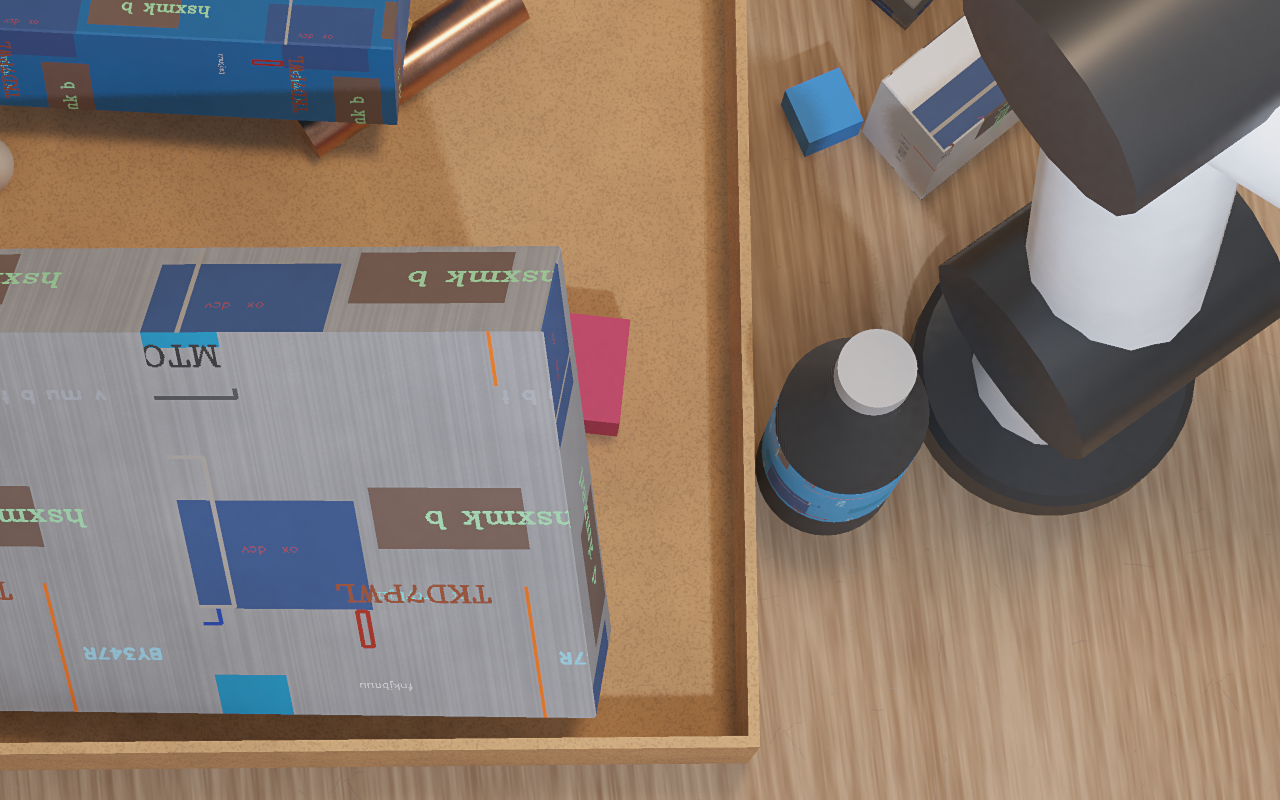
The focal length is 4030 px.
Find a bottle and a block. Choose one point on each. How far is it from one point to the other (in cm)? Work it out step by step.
Bottle: pixel (842, 432), depth ≈ 156.3 cm
Block: pixel (821, 112), depth ≈ 173.9 cm
Offset across the image ≈ 13.7 cm
Depth offset = 173.9 − 156.3 = 17.6 cm
Total distance = √(offset across the image² + depth offset²) = √(13.7² + 17.6²) = 22.3 cm
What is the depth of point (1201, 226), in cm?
140.0
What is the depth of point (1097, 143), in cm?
126.8
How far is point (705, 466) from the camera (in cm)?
173.3
